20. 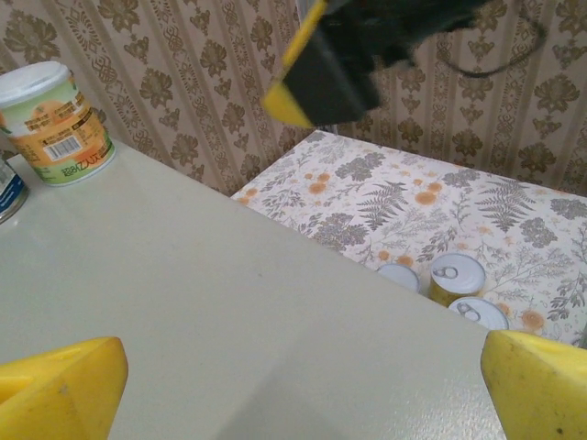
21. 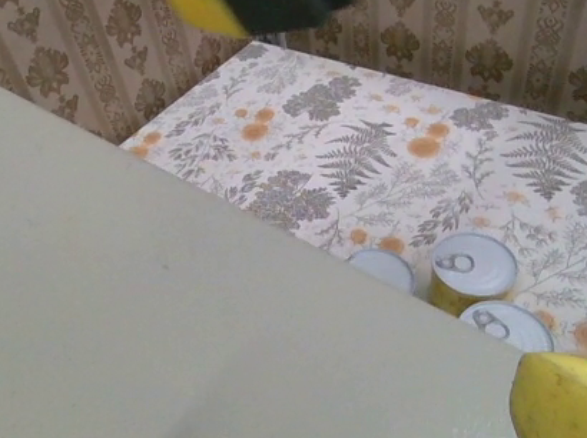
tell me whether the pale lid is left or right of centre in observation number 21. right
